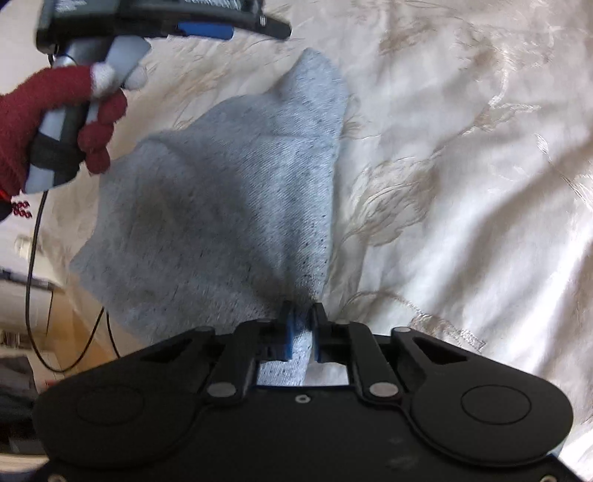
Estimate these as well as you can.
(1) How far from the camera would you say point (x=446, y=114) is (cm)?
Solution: 18.2cm
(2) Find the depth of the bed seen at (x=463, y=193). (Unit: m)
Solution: 0.162m
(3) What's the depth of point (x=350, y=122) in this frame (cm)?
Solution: 21.2cm
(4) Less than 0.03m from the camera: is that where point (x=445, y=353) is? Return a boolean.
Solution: false
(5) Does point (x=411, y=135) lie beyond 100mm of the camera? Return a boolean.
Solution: true
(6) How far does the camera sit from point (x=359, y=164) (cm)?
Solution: 20.2cm
